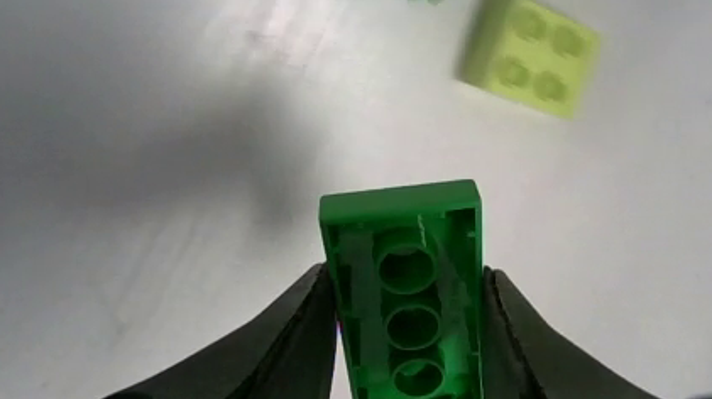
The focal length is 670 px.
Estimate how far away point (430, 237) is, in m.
0.135
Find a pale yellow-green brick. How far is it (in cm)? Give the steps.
Pixel: (530, 54)
Edges: (474, 32), (590, 75)
Span in the image = sqrt((590 - 474)**2 + (75 - 32)**2) = 124 px
True span ~ 4.4 cm
Depth = focal length * true span / span in the image = 670 * 4.4 / 124 = 23.8 cm
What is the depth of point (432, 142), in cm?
23.3
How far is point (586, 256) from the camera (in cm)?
28.1
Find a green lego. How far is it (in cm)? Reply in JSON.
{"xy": [401, 245], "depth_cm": 13.1}
